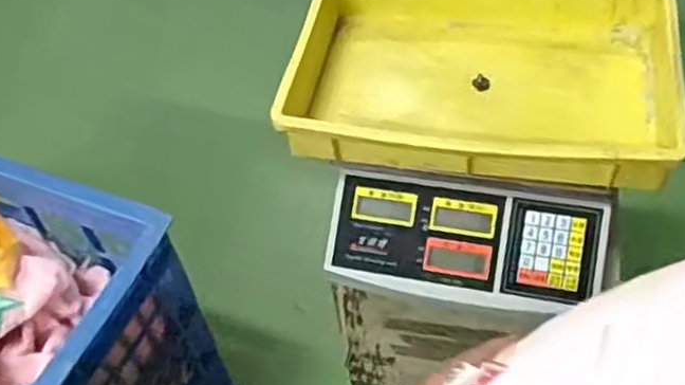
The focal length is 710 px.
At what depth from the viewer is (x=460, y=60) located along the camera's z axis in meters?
0.753

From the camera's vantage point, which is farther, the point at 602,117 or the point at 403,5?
the point at 403,5

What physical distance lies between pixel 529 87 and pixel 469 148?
11.6 centimetres

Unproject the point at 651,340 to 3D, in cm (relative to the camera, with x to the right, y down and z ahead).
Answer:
(14.4, 6.9, 32.7)

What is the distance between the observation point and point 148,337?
2.662 feet

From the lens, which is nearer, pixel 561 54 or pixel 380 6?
pixel 561 54

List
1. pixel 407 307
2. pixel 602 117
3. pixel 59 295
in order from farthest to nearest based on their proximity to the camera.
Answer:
pixel 59 295, pixel 407 307, pixel 602 117

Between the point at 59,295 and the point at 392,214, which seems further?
the point at 59,295

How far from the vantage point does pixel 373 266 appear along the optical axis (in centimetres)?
69.4

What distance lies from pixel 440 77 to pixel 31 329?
53.0 centimetres

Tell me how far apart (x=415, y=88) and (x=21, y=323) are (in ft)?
1.648

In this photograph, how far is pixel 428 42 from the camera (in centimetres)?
78.7

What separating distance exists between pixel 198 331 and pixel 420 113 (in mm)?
424

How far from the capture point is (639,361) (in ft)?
1.068

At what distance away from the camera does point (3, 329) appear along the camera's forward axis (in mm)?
785

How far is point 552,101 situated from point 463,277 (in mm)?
191

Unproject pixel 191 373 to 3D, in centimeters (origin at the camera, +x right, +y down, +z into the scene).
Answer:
(-19.8, 23.9, 94.4)

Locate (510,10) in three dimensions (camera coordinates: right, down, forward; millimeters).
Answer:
(185, -201, 778)

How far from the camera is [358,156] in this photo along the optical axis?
66.9 centimetres

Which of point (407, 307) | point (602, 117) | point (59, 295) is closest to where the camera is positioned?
point (602, 117)

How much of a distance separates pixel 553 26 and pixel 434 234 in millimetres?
264

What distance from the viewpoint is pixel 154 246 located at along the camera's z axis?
74.0 cm

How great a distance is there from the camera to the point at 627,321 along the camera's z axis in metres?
0.339
